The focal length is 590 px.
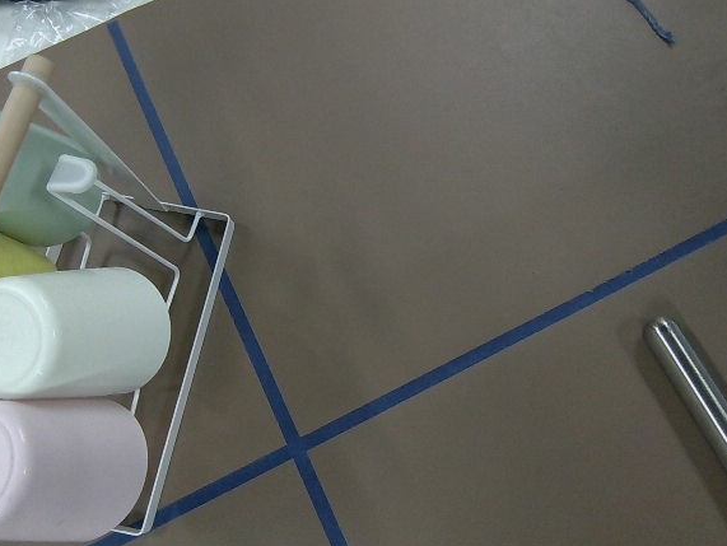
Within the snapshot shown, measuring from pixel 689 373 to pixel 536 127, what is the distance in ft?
0.677

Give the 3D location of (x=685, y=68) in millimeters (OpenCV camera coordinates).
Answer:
(253, -161, 463)

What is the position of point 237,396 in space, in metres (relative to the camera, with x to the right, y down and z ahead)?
(-0.088, 0.086, 0.413)

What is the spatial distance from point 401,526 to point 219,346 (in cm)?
17.3

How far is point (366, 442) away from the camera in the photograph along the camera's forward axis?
39.9cm

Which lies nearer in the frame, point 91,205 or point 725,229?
point 91,205

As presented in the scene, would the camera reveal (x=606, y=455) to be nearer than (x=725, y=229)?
Yes

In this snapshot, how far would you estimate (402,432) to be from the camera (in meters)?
0.400

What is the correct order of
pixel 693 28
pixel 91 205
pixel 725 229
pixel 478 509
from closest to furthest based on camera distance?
pixel 91 205
pixel 478 509
pixel 725 229
pixel 693 28

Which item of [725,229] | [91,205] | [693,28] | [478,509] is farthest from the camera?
[693,28]

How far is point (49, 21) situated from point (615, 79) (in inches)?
21.95

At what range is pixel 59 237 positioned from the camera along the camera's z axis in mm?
352

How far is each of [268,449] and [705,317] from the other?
1.030ft

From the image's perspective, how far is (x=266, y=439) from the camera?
0.404 meters

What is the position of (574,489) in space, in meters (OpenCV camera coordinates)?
(0.136, 0.140, 0.384)

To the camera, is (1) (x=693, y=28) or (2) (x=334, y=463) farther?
(1) (x=693, y=28)

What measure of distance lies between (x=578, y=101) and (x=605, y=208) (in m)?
0.090

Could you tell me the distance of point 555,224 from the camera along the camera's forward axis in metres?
0.434

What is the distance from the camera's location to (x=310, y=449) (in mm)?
400

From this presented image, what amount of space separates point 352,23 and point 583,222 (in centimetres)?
24.9

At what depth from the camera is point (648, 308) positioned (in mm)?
414

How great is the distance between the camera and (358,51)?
0.485 m

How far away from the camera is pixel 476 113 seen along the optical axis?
1.518 feet
